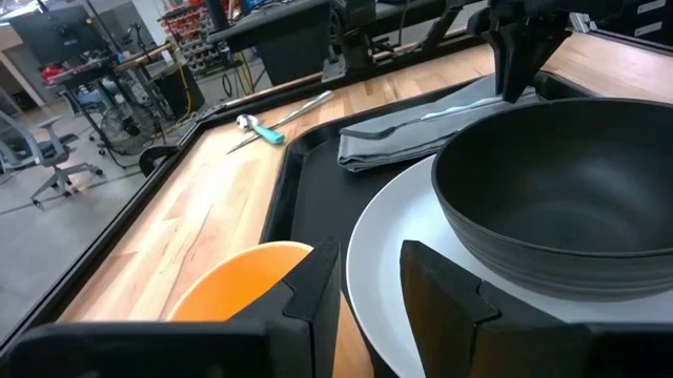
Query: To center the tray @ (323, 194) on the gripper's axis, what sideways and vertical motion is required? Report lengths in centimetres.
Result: 2.9 centimetres left, 7.8 centimetres down.
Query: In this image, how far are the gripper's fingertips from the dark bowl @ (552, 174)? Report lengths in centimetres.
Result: 21.5 centimetres.
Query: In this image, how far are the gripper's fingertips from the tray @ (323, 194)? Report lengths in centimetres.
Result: 27.5 centimetres.
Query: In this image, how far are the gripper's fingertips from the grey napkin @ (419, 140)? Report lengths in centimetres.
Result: 30.4 centimetres.
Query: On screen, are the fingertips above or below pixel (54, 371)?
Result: Above.
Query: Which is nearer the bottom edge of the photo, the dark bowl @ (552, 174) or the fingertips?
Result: The fingertips.
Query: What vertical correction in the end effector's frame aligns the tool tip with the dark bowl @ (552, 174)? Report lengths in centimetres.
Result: 2.0 centimetres down.
